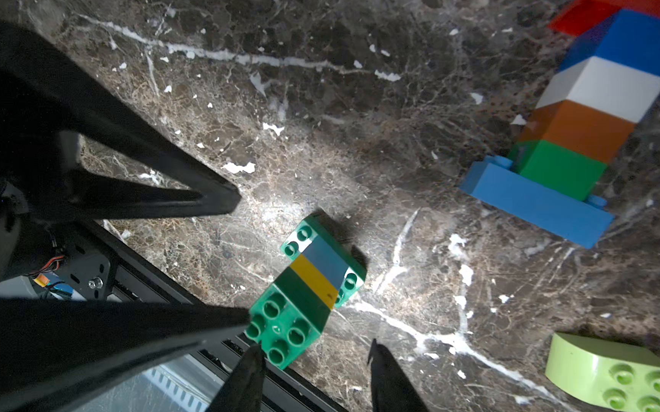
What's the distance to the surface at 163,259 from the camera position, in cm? 25.6 cm
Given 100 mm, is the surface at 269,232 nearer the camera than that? no
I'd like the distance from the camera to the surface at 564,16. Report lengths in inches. 5.7 in
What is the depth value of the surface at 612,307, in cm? 17.5 cm
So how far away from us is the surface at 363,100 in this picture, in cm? 18.6 cm
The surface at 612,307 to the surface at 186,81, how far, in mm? 347 mm
